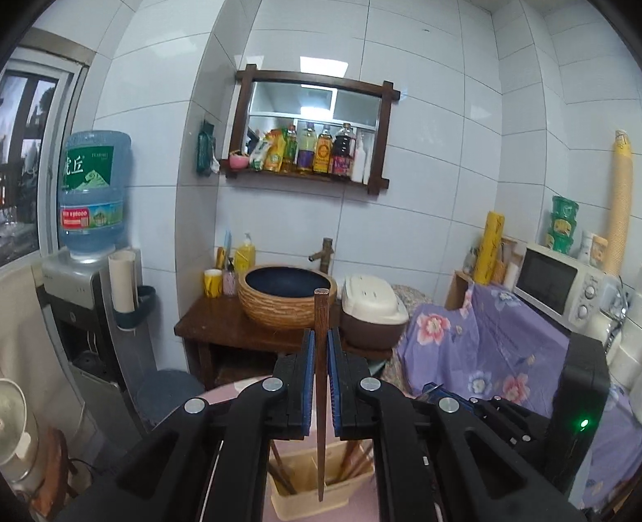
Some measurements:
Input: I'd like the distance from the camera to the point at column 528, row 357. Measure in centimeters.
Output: around 63.1 cm
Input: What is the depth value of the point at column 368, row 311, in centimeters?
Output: around 76.2 cm
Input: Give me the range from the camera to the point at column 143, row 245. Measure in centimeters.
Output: around 74.2 cm
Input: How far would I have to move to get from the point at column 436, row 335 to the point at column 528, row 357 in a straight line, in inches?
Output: around 15.2 in
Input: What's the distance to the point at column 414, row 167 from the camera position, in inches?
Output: around 43.9 in
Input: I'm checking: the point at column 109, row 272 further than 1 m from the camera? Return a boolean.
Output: false
